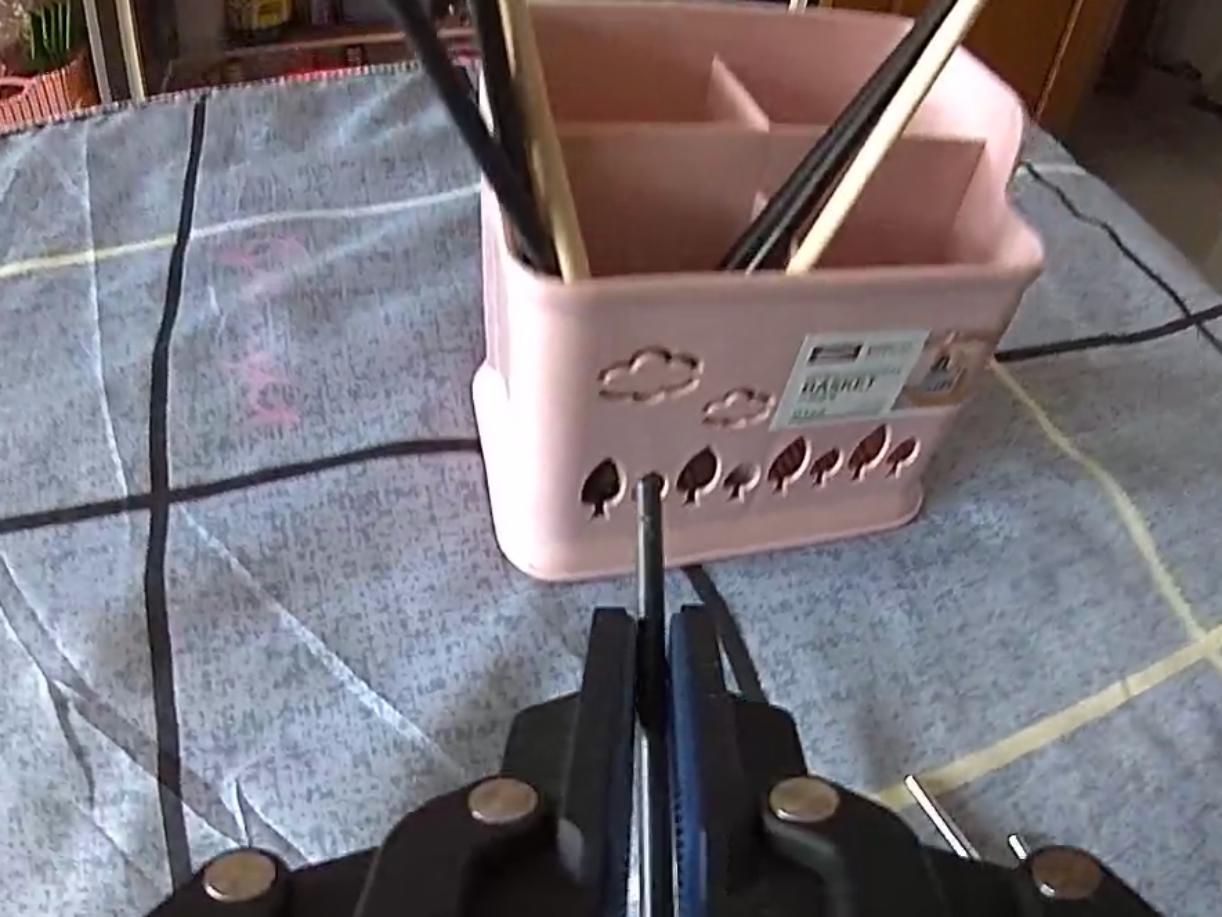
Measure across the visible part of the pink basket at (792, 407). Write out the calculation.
True size ~ 17.0 cm
Edge pixels: (745, 552), (775, 8)
Size in the image = sqrt((775 - 745)**2 + (552 - 8)**2) = 545 px
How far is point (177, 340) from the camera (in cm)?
29.3
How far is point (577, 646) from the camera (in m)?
0.233
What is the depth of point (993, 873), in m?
0.070
